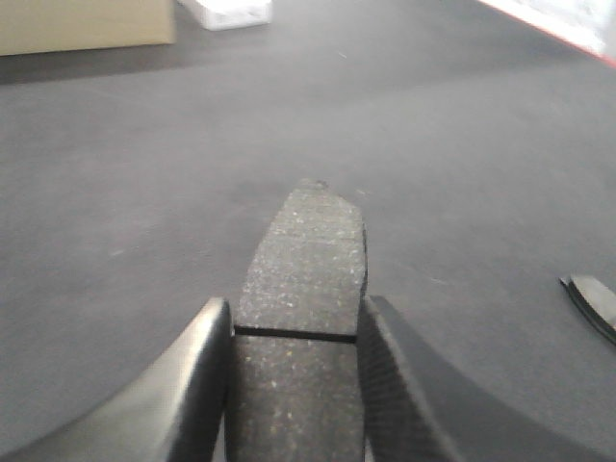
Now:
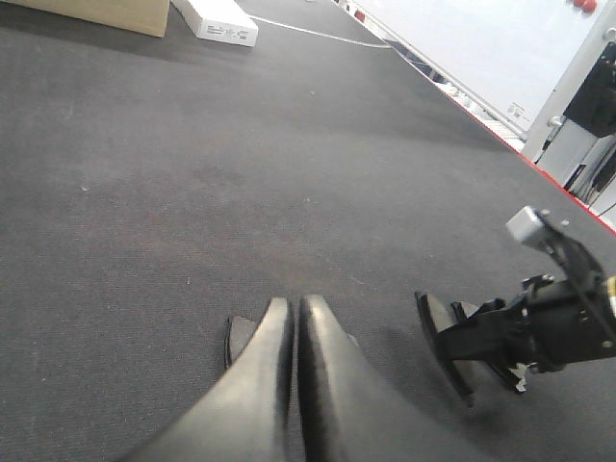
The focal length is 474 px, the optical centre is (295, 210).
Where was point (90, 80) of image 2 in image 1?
[106, 117]
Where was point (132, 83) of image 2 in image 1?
[148, 107]
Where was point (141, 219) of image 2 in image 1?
[182, 271]
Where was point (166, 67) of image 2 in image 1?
[180, 77]
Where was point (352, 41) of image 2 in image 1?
out of view
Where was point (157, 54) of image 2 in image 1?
[169, 64]
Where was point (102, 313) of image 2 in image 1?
hidden
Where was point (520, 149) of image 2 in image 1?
[601, 52]
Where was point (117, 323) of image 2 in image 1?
hidden
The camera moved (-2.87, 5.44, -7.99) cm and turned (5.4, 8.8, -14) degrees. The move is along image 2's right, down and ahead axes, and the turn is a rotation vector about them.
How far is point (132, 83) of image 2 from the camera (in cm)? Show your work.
Same point in image 1: (148, 107)
Lens distortion: small
Without the rotation = (148, 107) rotated by (-5.4, -8.8, 14) degrees = (94, 106)
Shift in x = 94 - 132 = -38 px
Pixels from centre = 94 - 295 = -201 px
Depth = (focal length * move right - pixels from centre * move ahead) / shift = (474 * (-2.87) - (-201) * (-7.99)) / (-38) = (-1360.38 - 1605.99) / (-38) = -2966.37 / (-38) = 78.1 cm
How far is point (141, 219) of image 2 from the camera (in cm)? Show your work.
Same point in image 1: (182, 271)
Lens distortion: small
Without the rotation = (182, 271) rotated by (-5.4, -8.8, 14) degrees = (82, 281)
Shift in y = 281 - 219 = 62 px
Pixels from centre = 281 - 210 = 71 px
Depth = (focal length * move down - pixels from centre * move ahead) / shift = (474 * 5.44 - 71 * (-7.99)) / 62 = (2578.56 - (-567.29)) / 62 = 3145.85 / 62 = 50.7 cm
